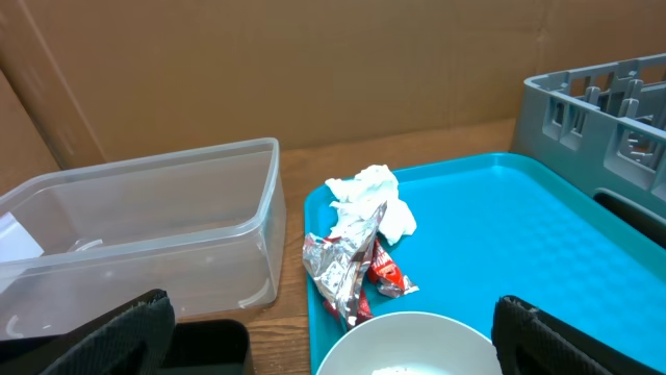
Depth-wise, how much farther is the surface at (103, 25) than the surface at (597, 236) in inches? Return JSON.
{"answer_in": 8.5}

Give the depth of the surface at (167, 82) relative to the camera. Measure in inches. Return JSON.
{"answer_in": 22.9}

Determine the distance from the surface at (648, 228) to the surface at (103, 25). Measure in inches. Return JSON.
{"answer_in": 29.9}

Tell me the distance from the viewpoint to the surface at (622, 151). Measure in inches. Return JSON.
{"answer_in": 12.5}

